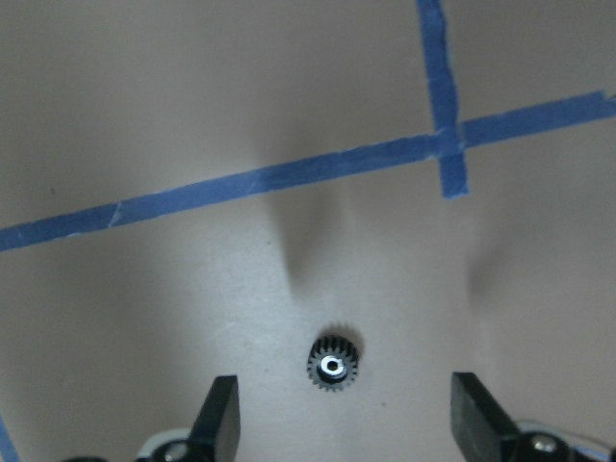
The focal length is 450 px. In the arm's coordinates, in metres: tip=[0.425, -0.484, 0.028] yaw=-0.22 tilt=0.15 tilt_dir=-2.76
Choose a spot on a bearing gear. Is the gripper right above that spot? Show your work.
Bearing gear: pixel (333, 366)
Spot straight below the gripper: (346, 353)
Gap right in the picture ≈ -0.006 m
Gap up in the picture ≈ -0.007 m
Picture right, in the arm's axes = (cos(yaw), sin(yaw)) = (cos(-0.22), sin(-0.22)) = (0.976, -0.218)
Picture up, in the arm's axes = (-sin(yaw), cos(yaw)) = (0.218, 0.976)
Move = gap right × picture right + gap up × picture up = -0.006 × (0.976, -0.218) + (-0.007) × (0.218, 0.976) = (-0.007, -0.006) m
Target = tip + move = (0.425, -0.484) + (-0.007, -0.006) = (0.418, -0.490) m
Distance to move = √((-0.007)² + (-0.006)²) = 0.009 m
Lined up (within 0.02 m)? 0.009 < 0.02, so yes
